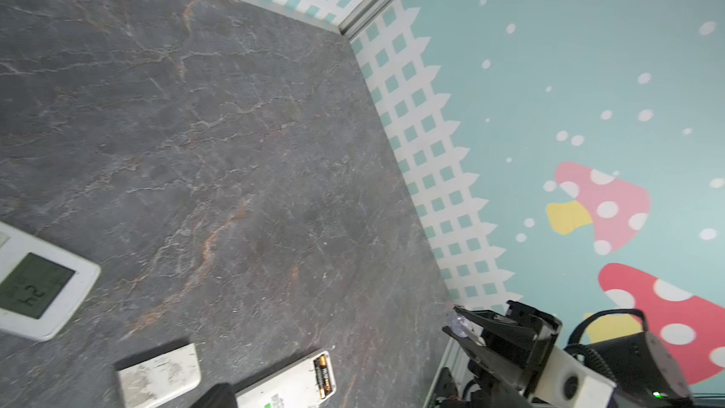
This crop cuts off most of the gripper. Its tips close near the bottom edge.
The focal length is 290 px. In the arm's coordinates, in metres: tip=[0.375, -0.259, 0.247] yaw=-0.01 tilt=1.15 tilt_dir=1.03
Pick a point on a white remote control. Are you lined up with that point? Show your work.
White remote control: pixel (42, 289)
Going straight down, the gripper lands at: (144, 395)
Offset right in the image ≈ -0.079 m
Offset up in the image ≈ 0.062 m
Image right, in the arm's axes = (cos(yaw), sin(yaw)) = (cos(-0.01), sin(-0.01)) = (1.000, -0.010)
Image up, in the arm's axes = (-sin(yaw), cos(yaw)) = (0.010, 1.000)
Move = offset right * image right + offset up * image up = -0.079 * (1.000, -0.010) + 0.062 * (0.010, 1.000) = (-0.078, 0.063) m
Target = tip + move = (0.375, -0.259) + (-0.078, 0.063) = (0.297, -0.196) m
Length of the move = sqrt((-0.078)^2 + 0.063^2) = 0.100 m
Lined up (within 0.02 m)? 0.100 >= 0.02, so no
